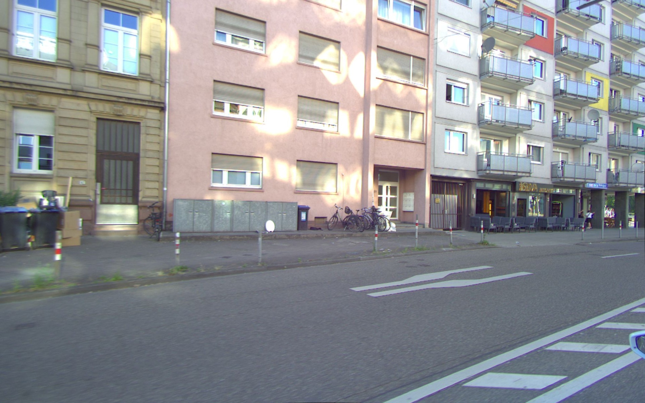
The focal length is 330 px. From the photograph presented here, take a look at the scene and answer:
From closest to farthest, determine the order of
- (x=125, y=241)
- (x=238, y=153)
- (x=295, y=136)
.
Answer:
(x=125, y=241) < (x=238, y=153) < (x=295, y=136)

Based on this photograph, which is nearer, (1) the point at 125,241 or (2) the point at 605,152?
(1) the point at 125,241

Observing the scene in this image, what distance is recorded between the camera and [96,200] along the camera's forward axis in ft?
39.3

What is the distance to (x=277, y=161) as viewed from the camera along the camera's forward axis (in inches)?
585

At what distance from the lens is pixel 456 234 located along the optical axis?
16357mm

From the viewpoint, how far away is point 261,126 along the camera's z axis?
14533 millimetres

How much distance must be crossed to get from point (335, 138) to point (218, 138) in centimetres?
548

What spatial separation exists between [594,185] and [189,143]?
97.1 ft

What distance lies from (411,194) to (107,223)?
14.7 metres

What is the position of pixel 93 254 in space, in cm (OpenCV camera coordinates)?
(-583, 123, 834)

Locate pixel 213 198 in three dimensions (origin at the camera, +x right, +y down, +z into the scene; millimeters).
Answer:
(-4301, -206, 12795)

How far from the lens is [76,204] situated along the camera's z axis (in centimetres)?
1144

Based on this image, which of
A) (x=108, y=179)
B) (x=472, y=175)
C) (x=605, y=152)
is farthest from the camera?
(x=605, y=152)

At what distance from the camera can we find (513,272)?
26.1 ft

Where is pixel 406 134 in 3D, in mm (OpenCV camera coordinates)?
(4417, -3564, 17785)

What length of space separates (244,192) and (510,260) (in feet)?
33.6

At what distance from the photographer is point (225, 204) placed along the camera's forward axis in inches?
510

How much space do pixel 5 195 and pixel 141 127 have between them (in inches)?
173

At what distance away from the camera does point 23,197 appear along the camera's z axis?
9703 mm

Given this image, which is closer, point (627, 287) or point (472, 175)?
point (627, 287)

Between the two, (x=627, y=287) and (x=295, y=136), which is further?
(x=295, y=136)

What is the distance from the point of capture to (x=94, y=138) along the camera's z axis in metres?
11.9

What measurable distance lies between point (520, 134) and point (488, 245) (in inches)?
484
